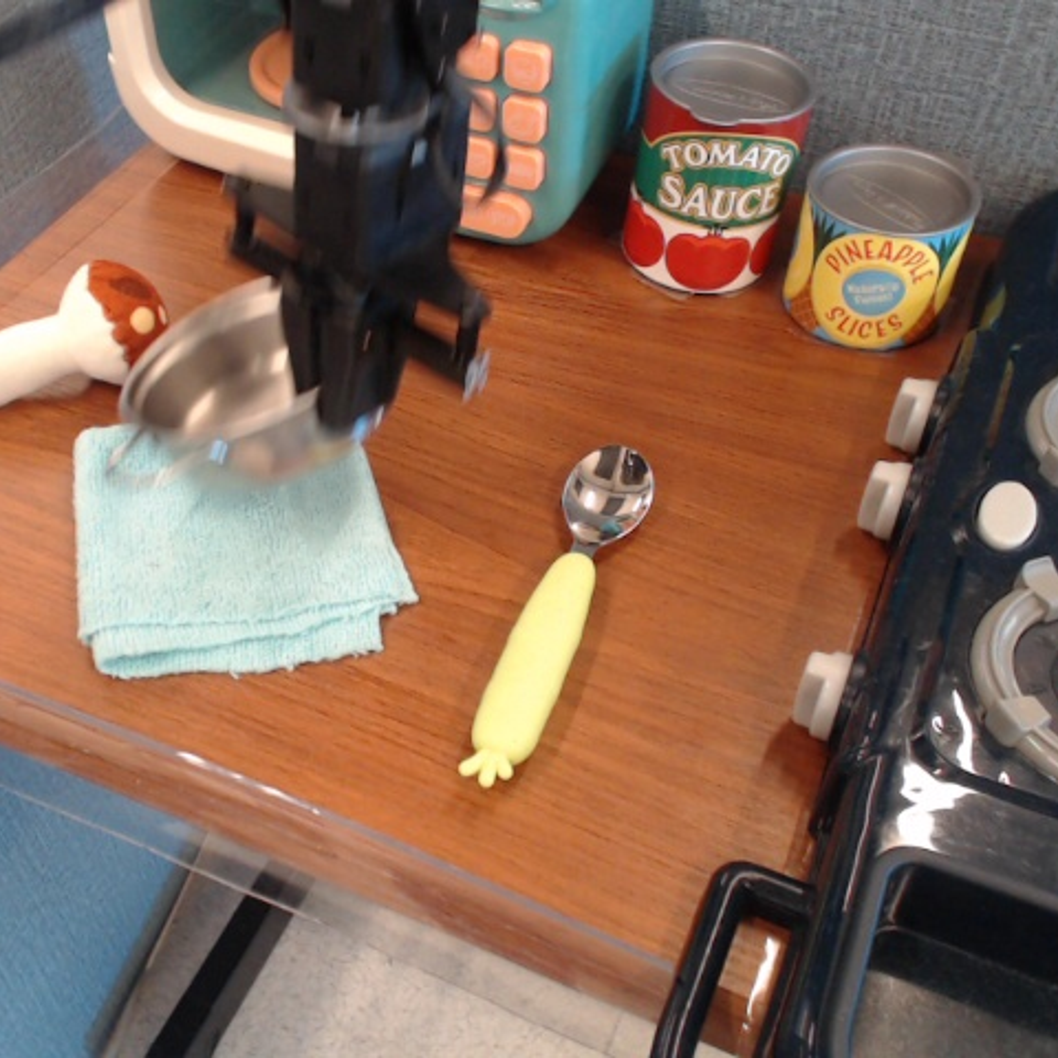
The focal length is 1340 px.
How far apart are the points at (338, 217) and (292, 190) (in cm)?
4.2
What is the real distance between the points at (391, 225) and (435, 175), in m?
0.02
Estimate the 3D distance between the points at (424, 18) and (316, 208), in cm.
6.7
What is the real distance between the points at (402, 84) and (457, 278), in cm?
5.6
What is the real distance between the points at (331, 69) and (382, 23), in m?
0.02
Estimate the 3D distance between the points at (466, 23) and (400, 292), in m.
0.07
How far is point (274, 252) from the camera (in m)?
0.42
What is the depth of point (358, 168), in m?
0.36
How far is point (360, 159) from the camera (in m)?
0.36
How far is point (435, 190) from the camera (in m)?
0.39
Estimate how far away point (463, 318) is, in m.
0.37
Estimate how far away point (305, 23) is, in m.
0.34
